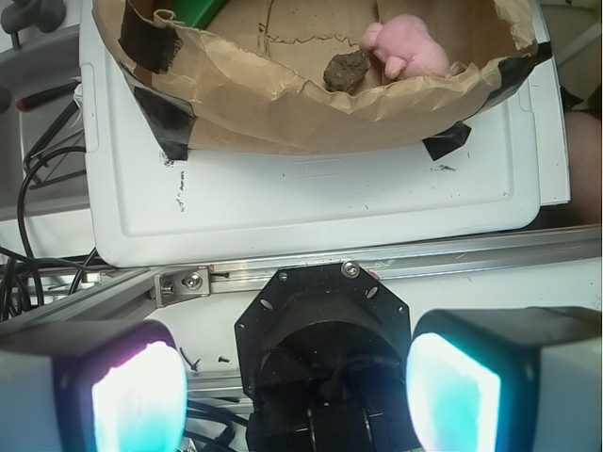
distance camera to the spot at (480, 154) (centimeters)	27.2
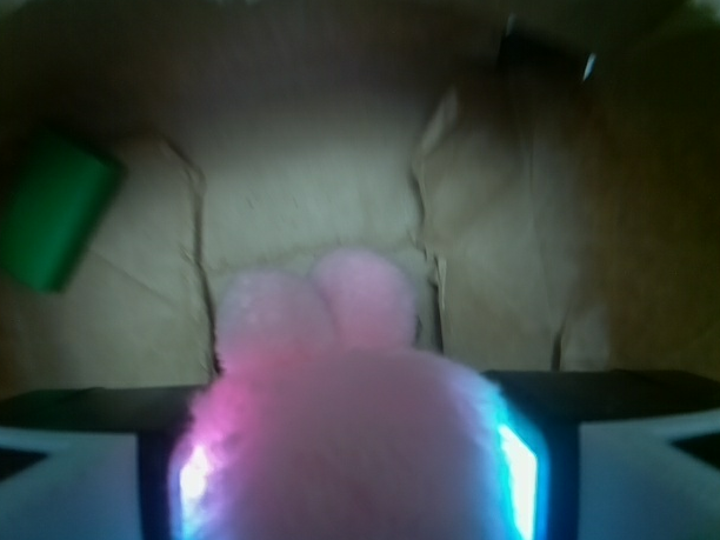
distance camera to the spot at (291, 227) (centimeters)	17.7
